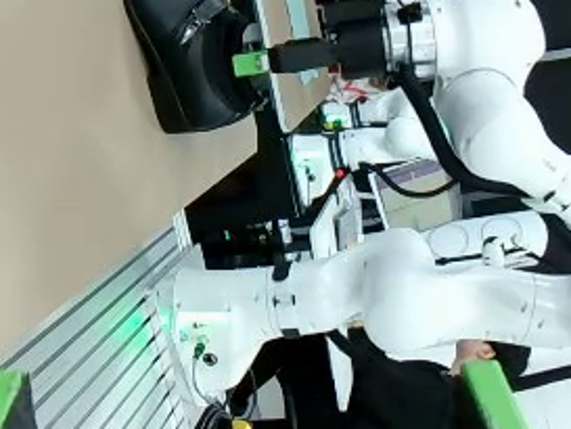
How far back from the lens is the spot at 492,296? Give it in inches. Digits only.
38.3
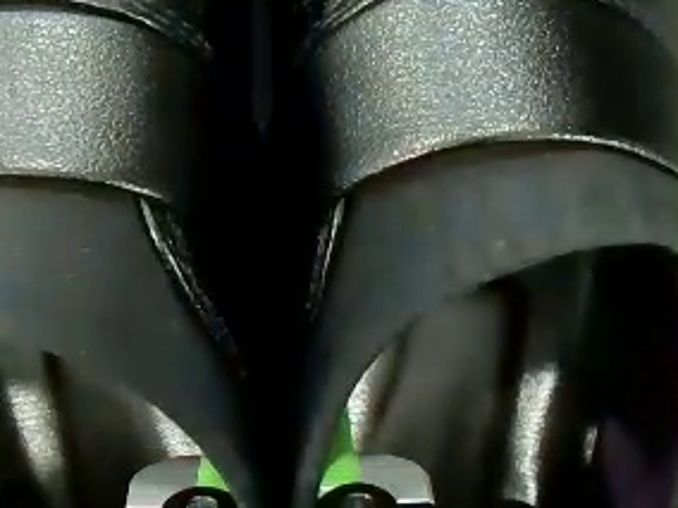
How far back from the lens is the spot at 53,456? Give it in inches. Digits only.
5.4
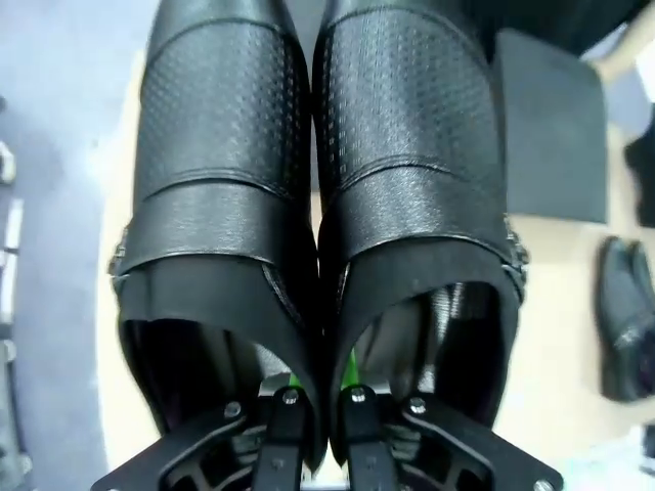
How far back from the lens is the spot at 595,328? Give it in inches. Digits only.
18.8
